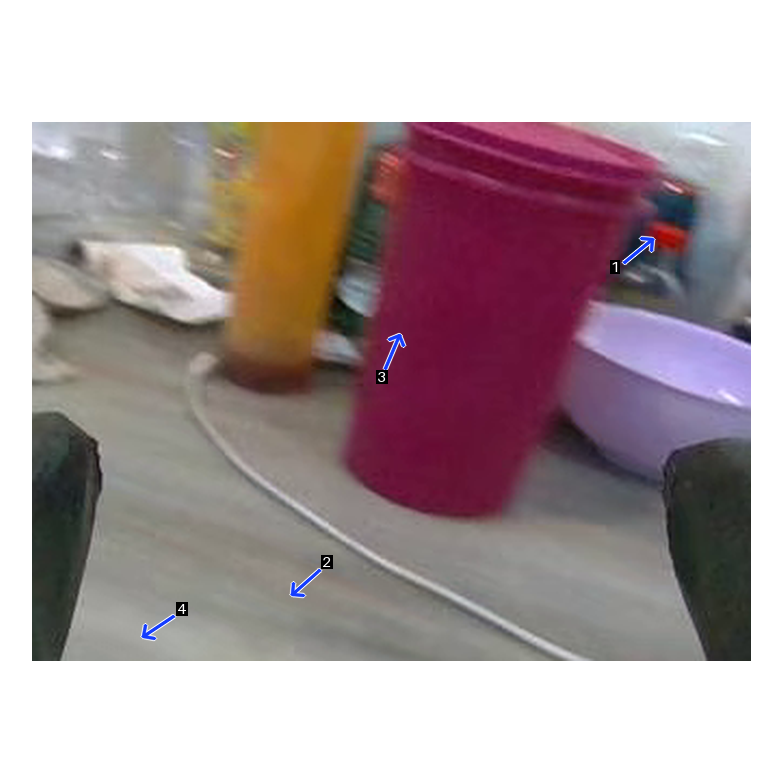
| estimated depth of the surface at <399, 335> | 38 cm |
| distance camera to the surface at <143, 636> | 27 cm |
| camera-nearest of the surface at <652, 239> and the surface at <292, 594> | The surface at <292, 594> |
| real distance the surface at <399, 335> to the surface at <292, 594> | 12 cm |
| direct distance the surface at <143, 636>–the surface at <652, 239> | 42 cm |
